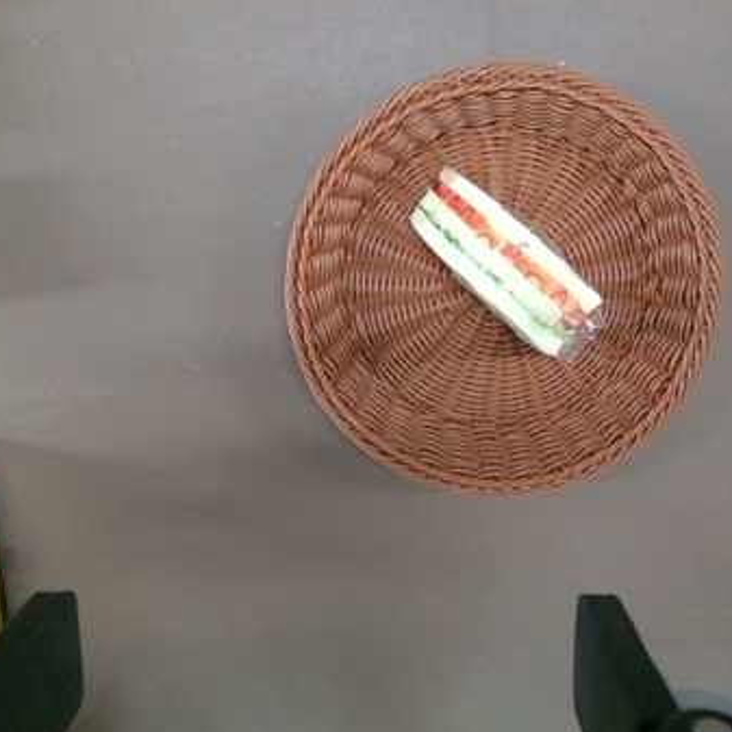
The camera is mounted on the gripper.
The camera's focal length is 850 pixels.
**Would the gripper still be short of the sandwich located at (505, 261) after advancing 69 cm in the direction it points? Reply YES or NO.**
NO

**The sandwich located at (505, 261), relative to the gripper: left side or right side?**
Right

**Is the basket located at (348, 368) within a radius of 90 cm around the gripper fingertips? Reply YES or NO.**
YES

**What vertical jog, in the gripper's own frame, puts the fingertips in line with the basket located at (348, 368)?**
Down 4.2 cm

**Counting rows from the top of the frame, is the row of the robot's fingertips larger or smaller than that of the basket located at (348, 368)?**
Larger

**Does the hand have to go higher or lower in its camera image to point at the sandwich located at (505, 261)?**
Up

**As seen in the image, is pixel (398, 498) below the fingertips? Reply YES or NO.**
NO

